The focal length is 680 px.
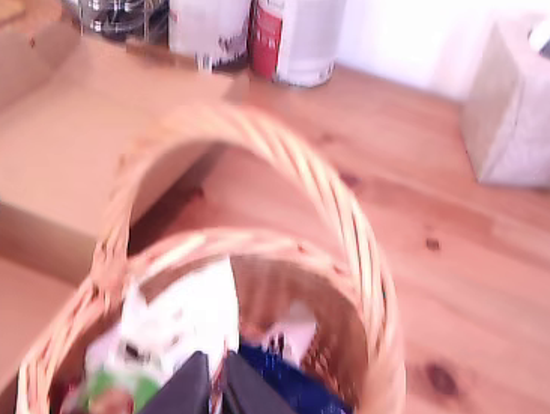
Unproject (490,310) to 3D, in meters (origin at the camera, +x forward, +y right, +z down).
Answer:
(0.565, 0.172, 0.084)

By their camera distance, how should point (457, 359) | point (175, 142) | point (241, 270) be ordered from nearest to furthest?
1. point (175, 142)
2. point (241, 270)
3. point (457, 359)

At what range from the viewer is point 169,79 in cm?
66.1

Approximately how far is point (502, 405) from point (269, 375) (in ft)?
0.743

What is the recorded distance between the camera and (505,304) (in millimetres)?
574

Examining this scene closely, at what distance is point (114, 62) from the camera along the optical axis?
671mm

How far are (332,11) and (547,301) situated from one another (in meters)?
0.365

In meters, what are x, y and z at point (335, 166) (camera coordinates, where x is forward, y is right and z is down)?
(0.690, 0.060, -0.040)

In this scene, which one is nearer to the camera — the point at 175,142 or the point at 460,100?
the point at 175,142

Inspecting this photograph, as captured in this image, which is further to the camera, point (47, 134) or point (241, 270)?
point (47, 134)

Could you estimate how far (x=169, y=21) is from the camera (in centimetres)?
79.4

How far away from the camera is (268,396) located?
0.353ft

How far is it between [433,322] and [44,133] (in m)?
0.359

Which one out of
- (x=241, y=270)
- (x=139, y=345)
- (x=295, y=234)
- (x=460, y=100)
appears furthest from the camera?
(x=460, y=100)

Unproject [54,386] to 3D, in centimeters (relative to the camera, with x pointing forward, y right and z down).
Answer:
(33.9, -11.3, 9.2)

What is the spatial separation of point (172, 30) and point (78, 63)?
0.165 m

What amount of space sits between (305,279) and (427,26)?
457 millimetres

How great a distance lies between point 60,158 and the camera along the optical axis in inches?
21.60

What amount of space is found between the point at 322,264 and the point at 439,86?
467mm

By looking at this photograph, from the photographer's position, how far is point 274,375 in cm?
34.8

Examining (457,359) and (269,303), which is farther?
(457,359)

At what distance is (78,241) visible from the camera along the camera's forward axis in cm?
48.3

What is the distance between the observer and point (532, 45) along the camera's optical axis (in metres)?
0.655
